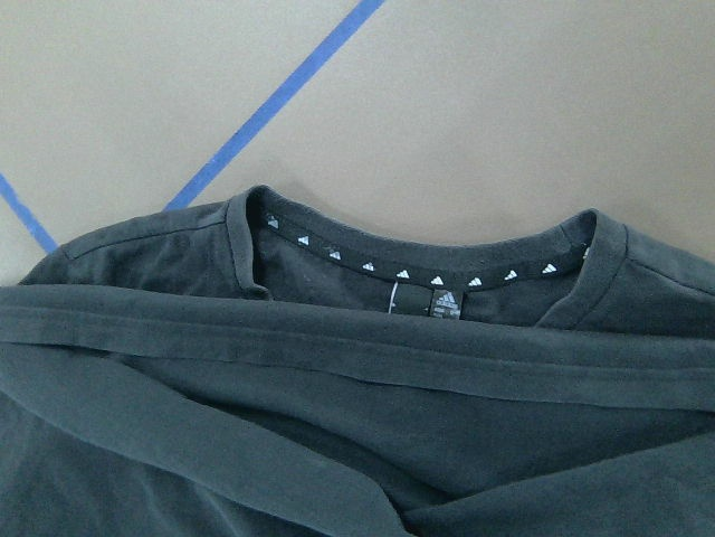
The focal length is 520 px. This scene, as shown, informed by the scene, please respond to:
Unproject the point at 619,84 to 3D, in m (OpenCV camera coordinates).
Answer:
(0.129, -0.090, 0.256)

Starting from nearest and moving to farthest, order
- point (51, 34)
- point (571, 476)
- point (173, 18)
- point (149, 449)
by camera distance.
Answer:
point (571, 476) → point (149, 449) → point (173, 18) → point (51, 34)

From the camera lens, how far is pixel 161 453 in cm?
26.6

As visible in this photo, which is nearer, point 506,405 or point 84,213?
point 506,405

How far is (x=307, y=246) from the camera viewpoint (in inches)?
11.53

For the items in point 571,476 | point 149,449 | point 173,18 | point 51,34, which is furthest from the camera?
point 51,34

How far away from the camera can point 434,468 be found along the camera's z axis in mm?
260

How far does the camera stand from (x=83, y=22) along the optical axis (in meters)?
0.326

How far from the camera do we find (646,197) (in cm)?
25.5

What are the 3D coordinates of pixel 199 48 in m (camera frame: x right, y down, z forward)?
(-0.095, -0.130, 0.308)

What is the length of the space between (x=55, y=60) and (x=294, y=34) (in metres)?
0.163

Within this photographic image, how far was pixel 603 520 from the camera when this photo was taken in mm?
239

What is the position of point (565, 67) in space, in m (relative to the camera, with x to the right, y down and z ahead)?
(0.105, -0.101, 0.262)

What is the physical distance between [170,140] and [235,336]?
0.130 meters

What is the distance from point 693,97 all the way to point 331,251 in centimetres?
19.6

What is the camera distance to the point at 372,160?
0.287 m

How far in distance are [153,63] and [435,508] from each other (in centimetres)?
29.9

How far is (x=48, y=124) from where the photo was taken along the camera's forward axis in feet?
1.097

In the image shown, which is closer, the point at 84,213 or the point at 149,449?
the point at 149,449

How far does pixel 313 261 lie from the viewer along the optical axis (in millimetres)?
294

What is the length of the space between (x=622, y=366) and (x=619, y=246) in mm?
58

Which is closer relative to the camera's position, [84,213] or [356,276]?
[356,276]

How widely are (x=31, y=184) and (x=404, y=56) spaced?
25.4cm
